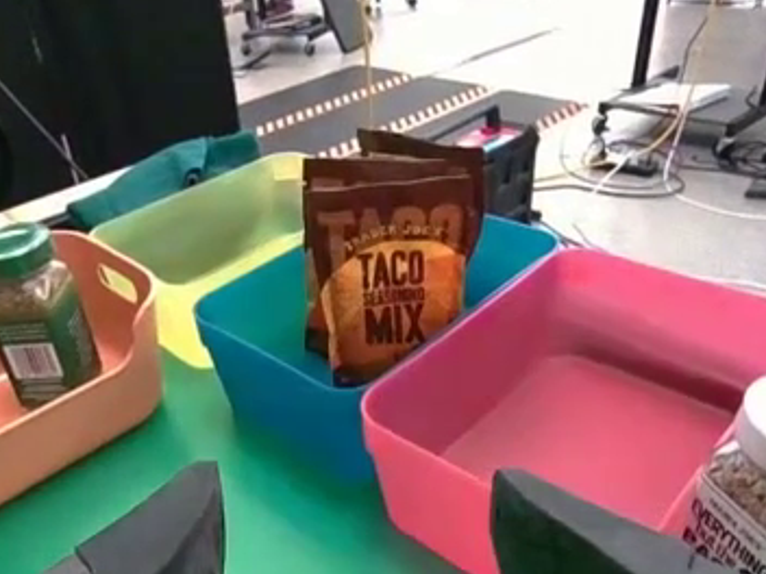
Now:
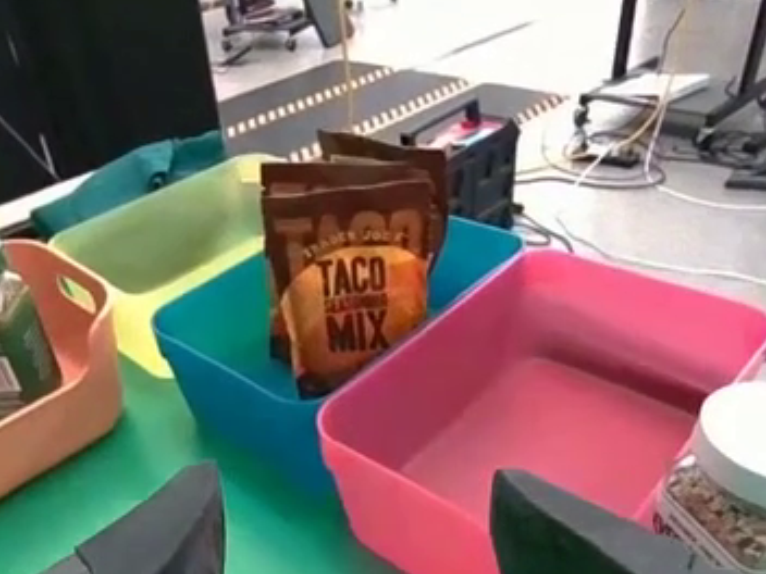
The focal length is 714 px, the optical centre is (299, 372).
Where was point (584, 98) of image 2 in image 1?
[603, 107]
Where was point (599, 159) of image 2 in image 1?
[617, 168]
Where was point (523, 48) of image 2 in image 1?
[542, 56]
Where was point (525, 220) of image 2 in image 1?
[544, 226]
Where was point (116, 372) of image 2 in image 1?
[156, 361]
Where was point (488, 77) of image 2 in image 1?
[507, 84]
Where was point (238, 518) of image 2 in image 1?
[275, 502]
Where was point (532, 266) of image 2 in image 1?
[566, 263]
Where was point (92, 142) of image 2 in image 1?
[110, 143]
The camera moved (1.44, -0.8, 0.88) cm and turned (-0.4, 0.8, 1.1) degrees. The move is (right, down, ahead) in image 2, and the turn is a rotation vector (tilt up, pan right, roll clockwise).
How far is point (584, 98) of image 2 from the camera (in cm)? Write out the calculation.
Same point in image 1: (603, 107)
Lens distortion: small
With the camera's turn undone = (603, 107) rotated by (0.4, -0.8, -1.1) degrees = (587, 97)
Shift in x = 587 - 584 = 3 px, too small to triangulate
Depth ~ 302.4 cm
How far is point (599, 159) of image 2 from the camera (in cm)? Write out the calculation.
Same point in image 1: (617, 168)
Lens distortion: small
With the camera's turn undone = (617, 168) rotated by (0.4, -0.8, -1.1) degrees = (602, 158)
Shift in x = 602 - 599 = 3 px, too small to triangulate
Depth ~ 271.8 cm
